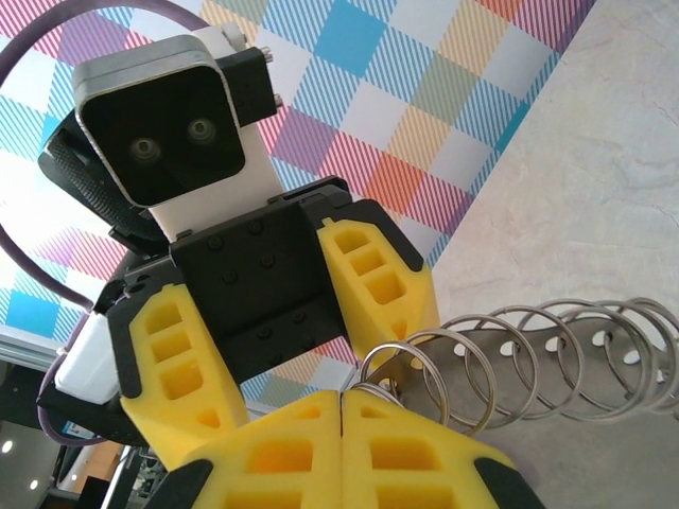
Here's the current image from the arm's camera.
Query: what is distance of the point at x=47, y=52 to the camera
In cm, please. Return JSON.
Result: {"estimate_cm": 62.7}
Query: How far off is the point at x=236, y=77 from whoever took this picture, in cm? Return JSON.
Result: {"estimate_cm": 12.9}
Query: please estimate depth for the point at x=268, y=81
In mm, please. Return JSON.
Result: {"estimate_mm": 133}
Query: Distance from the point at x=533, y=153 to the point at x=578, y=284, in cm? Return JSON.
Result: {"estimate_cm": 24.1}
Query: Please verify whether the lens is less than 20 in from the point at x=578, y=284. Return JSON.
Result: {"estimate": true}
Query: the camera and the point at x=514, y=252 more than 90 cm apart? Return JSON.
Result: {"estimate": false}
